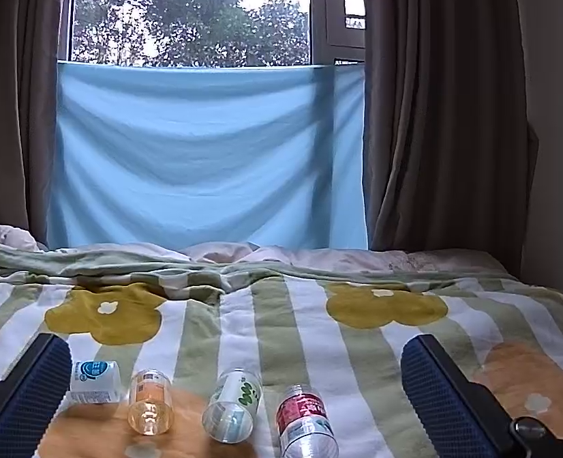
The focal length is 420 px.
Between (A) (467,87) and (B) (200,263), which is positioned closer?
(B) (200,263)

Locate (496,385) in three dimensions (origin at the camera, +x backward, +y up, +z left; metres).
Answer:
(-0.548, -0.237, -0.335)

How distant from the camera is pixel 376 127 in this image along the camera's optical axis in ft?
4.11

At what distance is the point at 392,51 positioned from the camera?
46.02 inches

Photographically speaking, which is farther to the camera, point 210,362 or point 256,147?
point 256,147

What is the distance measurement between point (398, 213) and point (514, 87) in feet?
2.06

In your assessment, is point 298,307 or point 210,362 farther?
point 298,307

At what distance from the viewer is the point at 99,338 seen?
2.211 ft

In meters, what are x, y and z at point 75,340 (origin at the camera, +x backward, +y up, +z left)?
(-0.650, -0.199, 0.356)

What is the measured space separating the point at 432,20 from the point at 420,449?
3.959 feet

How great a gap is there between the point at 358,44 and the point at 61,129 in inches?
40.58

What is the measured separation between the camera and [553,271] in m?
1.17

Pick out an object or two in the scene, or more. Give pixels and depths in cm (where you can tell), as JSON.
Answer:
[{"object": "blue cloth", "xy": [209, 156], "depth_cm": 133.1}, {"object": "clear amber cup", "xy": [151, 402]}, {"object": "red label", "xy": [302, 408], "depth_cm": 45.6}]

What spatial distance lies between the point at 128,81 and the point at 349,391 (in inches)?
43.88

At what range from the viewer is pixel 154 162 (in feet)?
4.23

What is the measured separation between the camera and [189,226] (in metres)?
1.36

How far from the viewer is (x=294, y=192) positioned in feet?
4.69

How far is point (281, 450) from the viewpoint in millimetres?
453
